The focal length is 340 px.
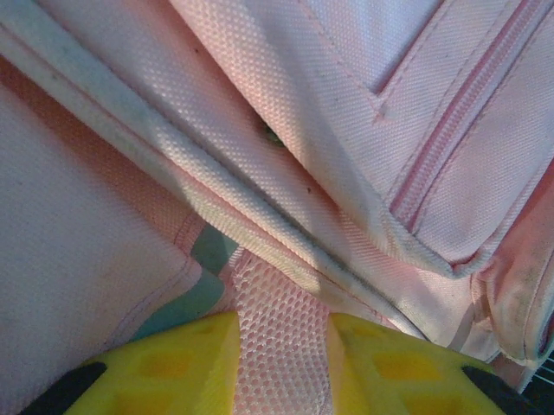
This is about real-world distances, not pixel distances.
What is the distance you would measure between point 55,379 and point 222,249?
0.043 m

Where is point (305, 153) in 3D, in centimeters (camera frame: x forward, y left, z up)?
(8.0, -0.7, 1.3)

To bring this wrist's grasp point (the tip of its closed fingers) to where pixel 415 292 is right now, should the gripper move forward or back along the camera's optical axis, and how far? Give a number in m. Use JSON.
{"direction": "forward", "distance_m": 0.022}

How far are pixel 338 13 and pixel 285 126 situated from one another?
2.8 centimetres

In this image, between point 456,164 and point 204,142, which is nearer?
point 204,142

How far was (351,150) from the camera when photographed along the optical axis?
0.085m

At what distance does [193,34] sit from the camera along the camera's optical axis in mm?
65

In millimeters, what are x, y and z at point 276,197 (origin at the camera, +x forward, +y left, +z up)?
(80, 0, 2)

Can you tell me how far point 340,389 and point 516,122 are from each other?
0.333 feet

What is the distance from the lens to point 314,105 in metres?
0.076

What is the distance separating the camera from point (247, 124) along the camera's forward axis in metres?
0.077

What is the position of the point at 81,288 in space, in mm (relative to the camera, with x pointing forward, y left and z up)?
(68, 40, -17)

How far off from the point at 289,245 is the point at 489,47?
8.7cm

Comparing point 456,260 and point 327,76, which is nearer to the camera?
point 327,76

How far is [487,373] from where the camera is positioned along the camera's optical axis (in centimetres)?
6.1

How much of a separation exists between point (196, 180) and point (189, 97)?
0.67 inches

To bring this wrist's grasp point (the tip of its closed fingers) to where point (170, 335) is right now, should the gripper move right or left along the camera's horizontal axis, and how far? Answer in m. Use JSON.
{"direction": "left", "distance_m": 0.025}

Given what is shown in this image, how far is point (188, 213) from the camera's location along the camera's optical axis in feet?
0.267

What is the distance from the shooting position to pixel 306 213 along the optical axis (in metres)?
0.086

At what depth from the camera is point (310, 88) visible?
0.074 m

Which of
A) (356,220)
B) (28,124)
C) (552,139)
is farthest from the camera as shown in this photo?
(552,139)

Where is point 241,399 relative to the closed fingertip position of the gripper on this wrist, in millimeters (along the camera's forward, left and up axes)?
(2, 12, -21)

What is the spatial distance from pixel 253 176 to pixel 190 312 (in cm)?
3.7

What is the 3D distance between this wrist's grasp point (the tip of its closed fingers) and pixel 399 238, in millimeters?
42

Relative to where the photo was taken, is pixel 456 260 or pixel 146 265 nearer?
pixel 146 265

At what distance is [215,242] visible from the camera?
0.086 m

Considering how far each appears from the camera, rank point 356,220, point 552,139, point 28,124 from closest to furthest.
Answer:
point 28,124, point 356,220, point 552,139
